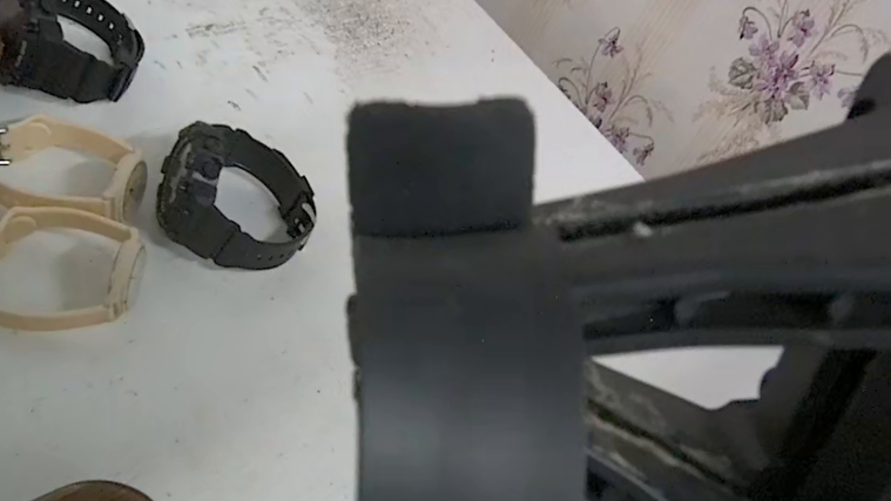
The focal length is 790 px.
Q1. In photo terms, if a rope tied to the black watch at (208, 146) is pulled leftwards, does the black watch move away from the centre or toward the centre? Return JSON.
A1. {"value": "away from the centre"}

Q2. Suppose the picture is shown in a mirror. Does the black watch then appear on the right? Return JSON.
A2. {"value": "yes"}

